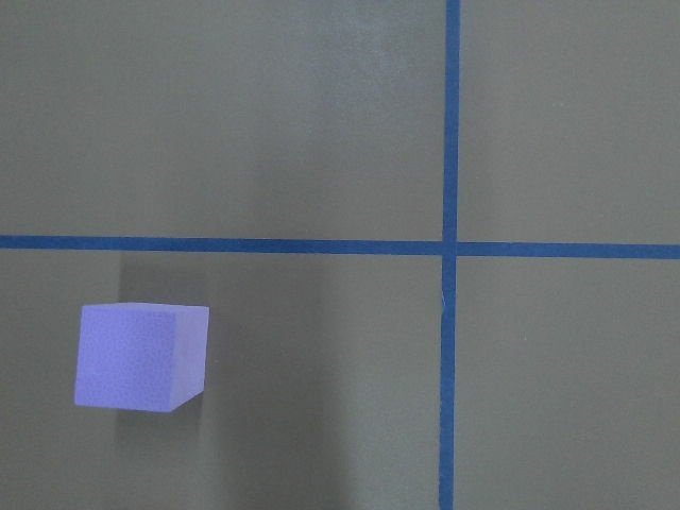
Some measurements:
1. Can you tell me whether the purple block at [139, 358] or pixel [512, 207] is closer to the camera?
purple block at [139, 358]
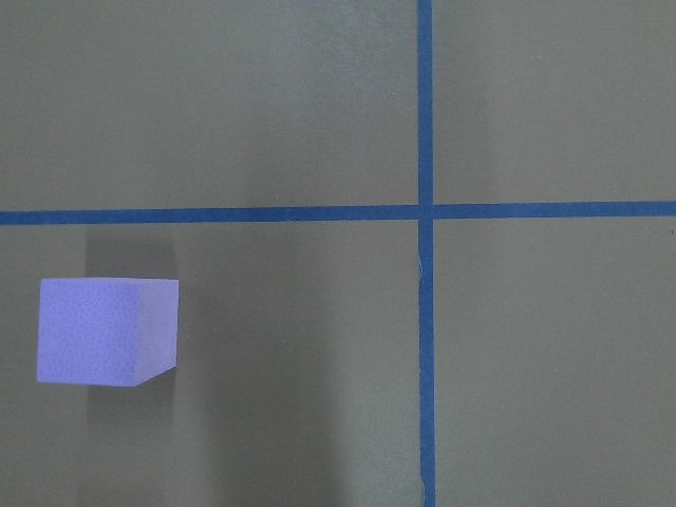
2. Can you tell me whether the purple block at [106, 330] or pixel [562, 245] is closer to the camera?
purple block at [106, 330]
